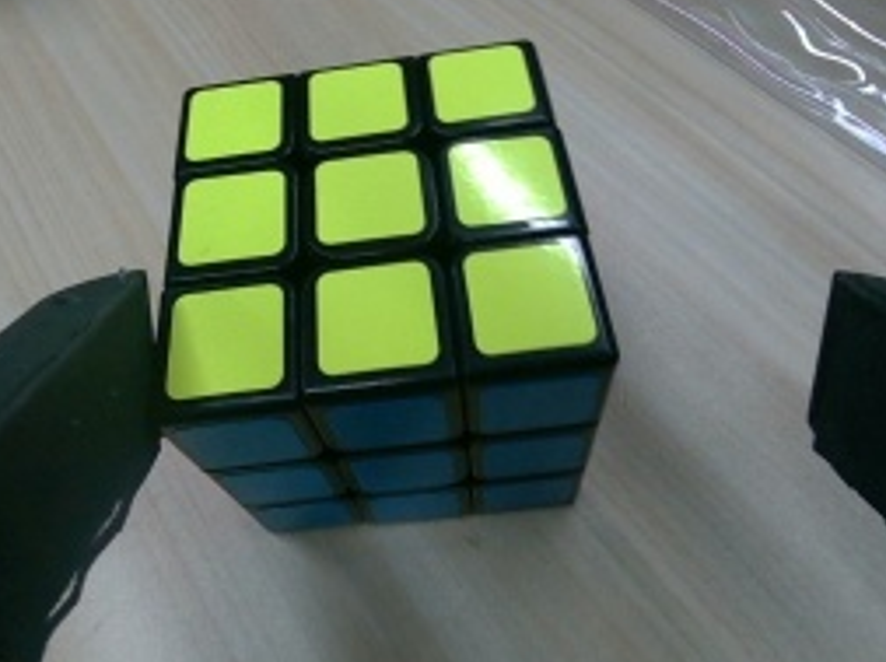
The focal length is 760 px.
**What's the grasp width for the colour cube at x=386, y=327? (Unit: centimetres)**
4.9 cm

